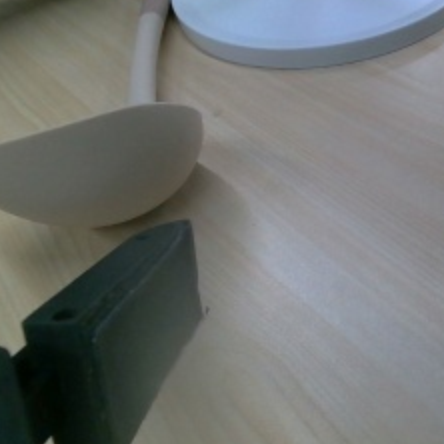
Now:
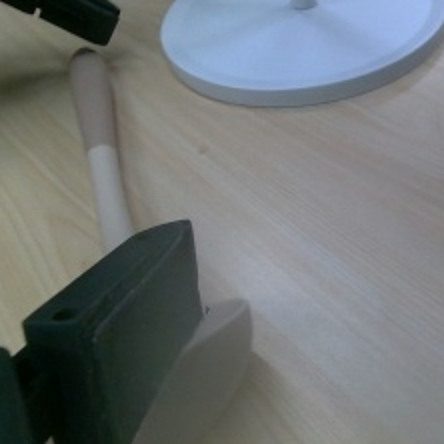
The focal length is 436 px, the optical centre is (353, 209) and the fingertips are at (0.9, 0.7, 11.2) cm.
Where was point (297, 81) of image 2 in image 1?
[317, 39]
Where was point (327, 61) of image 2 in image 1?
[348, 19]
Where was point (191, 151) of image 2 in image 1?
[204, 114]
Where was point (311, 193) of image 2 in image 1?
[334, 155]
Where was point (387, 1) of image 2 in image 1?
out of view
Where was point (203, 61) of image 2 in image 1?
[215, 20]
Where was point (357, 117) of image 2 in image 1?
[383, 77]
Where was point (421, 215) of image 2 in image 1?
out of view
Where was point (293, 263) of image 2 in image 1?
[316, 228]
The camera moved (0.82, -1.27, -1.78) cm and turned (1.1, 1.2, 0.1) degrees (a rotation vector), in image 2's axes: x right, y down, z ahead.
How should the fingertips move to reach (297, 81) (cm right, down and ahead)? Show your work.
Same point in image 1: (317, 39)
Lens distortion: small
With the camera's turn undone = (317, 39) rotated by (-1.1, -1.2, -0.1) degrees = (308, 48)
Shift in y = 48 - 81 = -33 px
Pixels from centre = 48 - 209 = -161 px
Depth = (focal length * move down - pixels from centre * move ahead) / shift = (436 * (-1.27) - (-161) * (-1.78)) / (-33) = (-553.72 - 286.58) / (-33) = -840.3 / (-33) = 25.5 cm
Right of the camera = (x - centre x) * depth / focal length = (297 - 353) * 25.5 / 436 = -3.3 cm
Down from the camera = (y - centre y) * depth / focal length = (81 - 209) * 25.5 / 436 = -7.5 cm
From the fingertips = (right, down, depth) - fingertips = (-3.3, -7.5, 25.5) - (0.9, 0.7, 11.2) = (-4.2, -8.2, 14.3) cm
Between the fingers? no
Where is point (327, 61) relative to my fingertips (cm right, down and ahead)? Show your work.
Same point in image 1: (348, 19)
Lens distortion: small
With the camera's turn undone = (348, 19) rotated by (-1.1, -1.2, -0.1) degrees = (339, 29)
Shift in y = 29 - 61 = -32 px
Pixels from centre = 29 - 209 = -180 px
Depth = (focal length * move down - pixels from centre * move ahead) / shift = (436 * (-1.27) - (-180) * (-1.78)) / (-32) = (-553.72 - 320.4) / (-32) = -874.12 / (-32) = 27.3 cm
Right of the camera = (x - centre x) * depth / focal length = (327 - 353) * 27.3 / 436 = -1.6 cm
Down from the camera = (y - centre y) * depth / focal length = (61 - 209) * 27.3 / 436 = -9.3 cm
From the fingertips = (right, down, depth) - fingertips = (-1.6, -9.3, 27.3) - (0.9, 0.7, 11.2) = (-2.5, -10.0, 16.1) cm
Between the fingers? no
